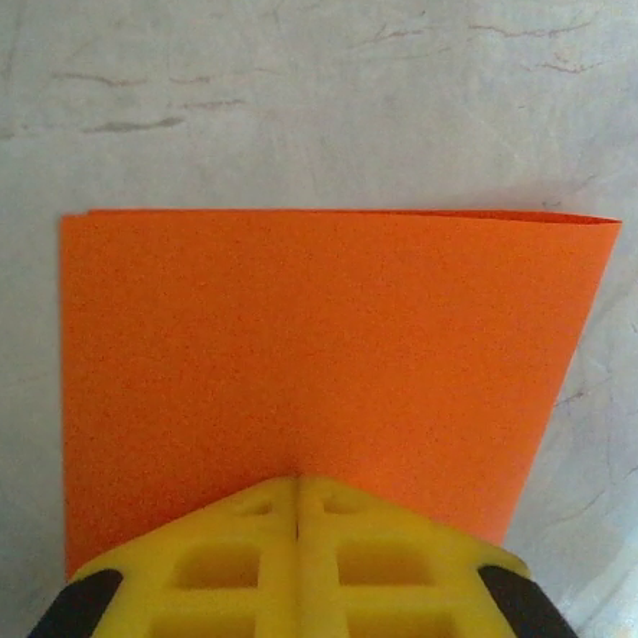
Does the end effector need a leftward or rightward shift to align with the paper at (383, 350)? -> right
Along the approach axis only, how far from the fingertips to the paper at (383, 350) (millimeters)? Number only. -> 9
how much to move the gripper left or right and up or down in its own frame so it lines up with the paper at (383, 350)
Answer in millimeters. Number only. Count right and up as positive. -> [14, 25]
